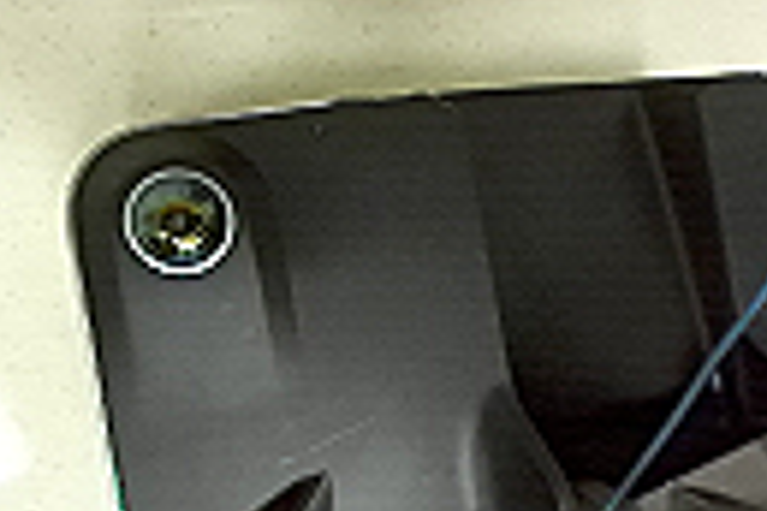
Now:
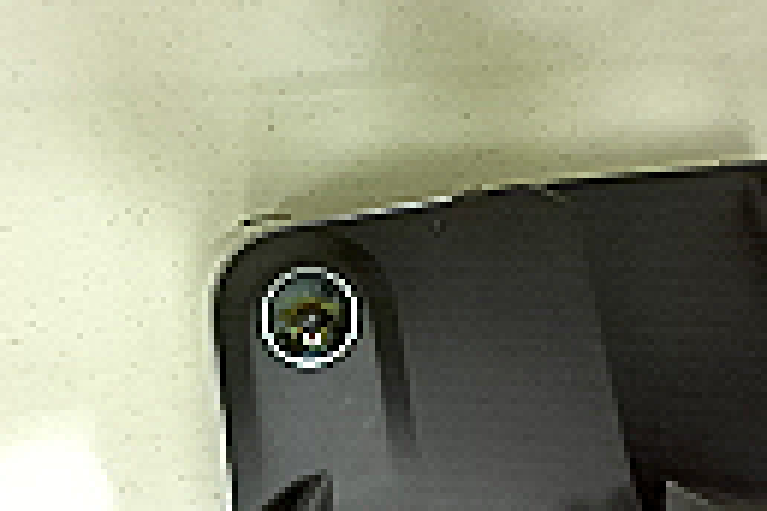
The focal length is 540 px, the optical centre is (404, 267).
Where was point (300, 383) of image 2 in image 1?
[174, 292]
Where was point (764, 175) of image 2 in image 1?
[645, 91]
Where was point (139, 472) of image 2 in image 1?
[27, 404]
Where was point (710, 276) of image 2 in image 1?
[592, 186]
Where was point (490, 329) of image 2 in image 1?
[374, 235]
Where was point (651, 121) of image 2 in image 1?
[553, 41]
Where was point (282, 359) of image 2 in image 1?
[152, 267]
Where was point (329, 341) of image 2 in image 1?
[203, 247]
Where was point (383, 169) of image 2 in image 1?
[280, 83]
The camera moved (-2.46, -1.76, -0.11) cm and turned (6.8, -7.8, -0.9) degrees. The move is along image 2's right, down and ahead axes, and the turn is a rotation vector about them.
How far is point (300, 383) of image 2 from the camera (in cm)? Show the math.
Same point in image 1: (174, 292)
Lens distortion: small
Without the rotation = (174, 292) rotated by (-6.8, 7.8, 0.9) degrees = (254, 351)
Parallax in x = 254 - 300 = -46 px
Pixels from centre = 254 - 404 = -150 px
Depth = (focal length * move right - pixels from centre * move ahead) / parallax = (540 * (-2.46) - (-150) * (-0.11)) / (-46) = (-1328.4 - 16.5) / (-46) = -1344.9 / (-46) = 29.2 cm
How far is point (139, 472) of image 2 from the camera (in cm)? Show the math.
Same point in image 1: (27, 404)
Lens distortion: small
Without the rotation = (27, 404) rotated by (-6.8, 7.8, 0.9) degrees = (114, 455)
Parallax in x = 114 - 139 = -25 px
Pixels from centre = 114 - 404 = -290 px
Depth = (focal length * move right - pixels from centre * move ahead) / parallax = (540 * (-2.46) - (-290) * (-0.11)) / (-25) = (-1328.4 - 31.9) / (-25) = -1360.3 / (-25) = 54.4 cm
